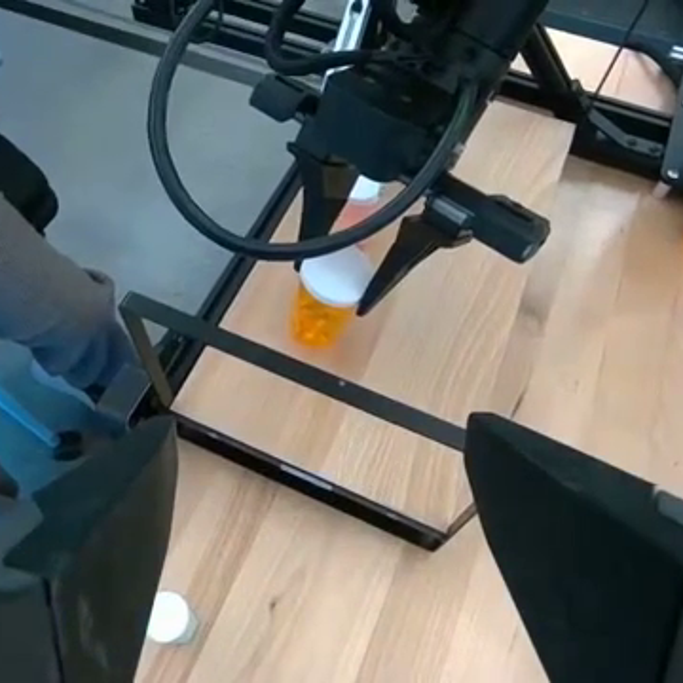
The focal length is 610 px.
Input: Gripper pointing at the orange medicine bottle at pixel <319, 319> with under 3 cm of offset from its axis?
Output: No
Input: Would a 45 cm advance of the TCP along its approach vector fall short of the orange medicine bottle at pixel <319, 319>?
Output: No
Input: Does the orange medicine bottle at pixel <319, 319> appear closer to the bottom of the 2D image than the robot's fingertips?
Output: No
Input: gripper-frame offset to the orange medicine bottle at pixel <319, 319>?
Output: Right by 1.8 cm, down by 7.9 cm, forward by 28.7 cm
